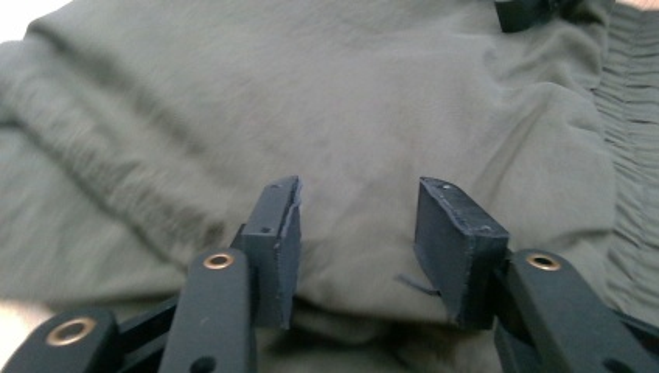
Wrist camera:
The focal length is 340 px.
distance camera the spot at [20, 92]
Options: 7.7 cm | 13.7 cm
13.7 cm

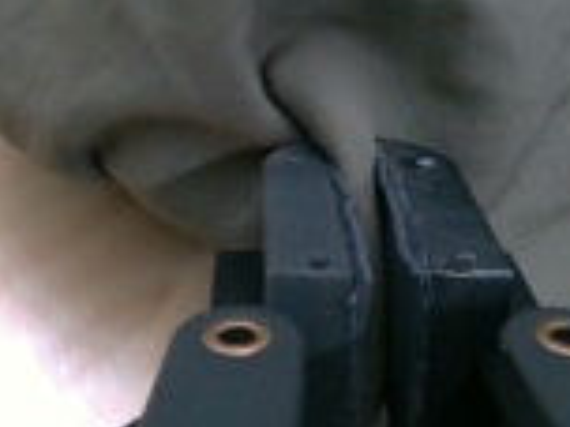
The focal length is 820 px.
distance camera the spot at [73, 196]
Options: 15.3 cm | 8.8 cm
15.3 cm

